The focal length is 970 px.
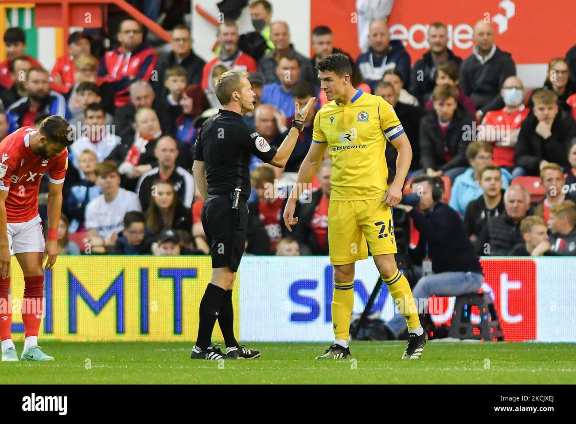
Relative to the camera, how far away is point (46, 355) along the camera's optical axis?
8055 millimetres

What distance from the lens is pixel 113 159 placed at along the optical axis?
12.9 m

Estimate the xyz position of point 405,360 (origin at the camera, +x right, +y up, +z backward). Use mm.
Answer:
(900, -1137, -7441)

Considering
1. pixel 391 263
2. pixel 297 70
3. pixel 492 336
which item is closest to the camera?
pixel 391 263

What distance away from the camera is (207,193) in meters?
7.81

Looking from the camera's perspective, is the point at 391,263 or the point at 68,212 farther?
the point at 68,212

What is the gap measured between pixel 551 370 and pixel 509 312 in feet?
12.2

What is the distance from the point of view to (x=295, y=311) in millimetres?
10828

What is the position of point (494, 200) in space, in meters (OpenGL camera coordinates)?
(2.40, 0.13, -11.34)

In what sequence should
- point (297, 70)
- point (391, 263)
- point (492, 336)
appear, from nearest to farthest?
point (391, 263) < point (492, 336) < point (297, 70)

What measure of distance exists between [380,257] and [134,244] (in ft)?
17.3

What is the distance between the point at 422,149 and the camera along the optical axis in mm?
11883

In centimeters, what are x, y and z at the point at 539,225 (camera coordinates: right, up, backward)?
(281, -16, -1089)

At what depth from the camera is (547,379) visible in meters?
6.14

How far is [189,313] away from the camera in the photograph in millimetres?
10906

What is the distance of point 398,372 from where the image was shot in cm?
638

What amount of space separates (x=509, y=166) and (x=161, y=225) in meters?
4.37

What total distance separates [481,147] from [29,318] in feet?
20.2

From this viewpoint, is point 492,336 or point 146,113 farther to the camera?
point 146,113

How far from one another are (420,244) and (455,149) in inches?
69.5

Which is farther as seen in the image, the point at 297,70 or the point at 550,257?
the point at 297,70

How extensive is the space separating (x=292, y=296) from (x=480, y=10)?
5.20 metres

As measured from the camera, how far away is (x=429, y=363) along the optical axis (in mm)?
7168
